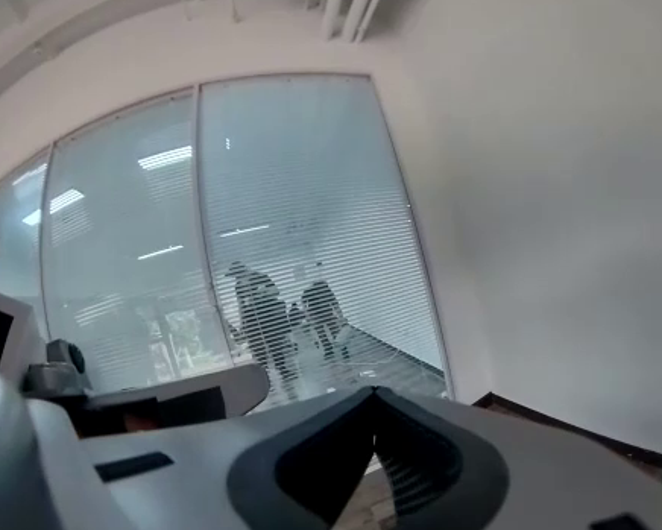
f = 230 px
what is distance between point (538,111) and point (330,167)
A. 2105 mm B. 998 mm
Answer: B. 998 mm
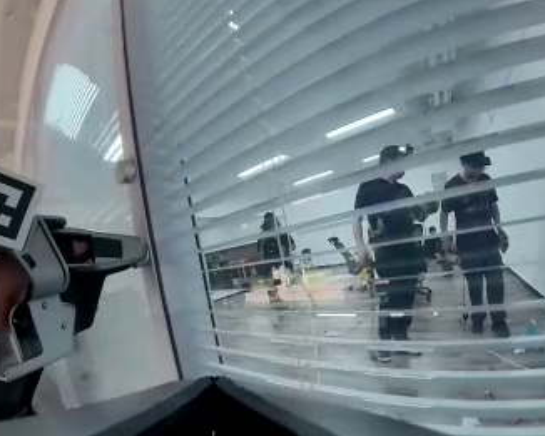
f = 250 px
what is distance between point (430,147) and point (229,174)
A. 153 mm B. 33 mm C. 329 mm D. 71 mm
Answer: A. 153 mm
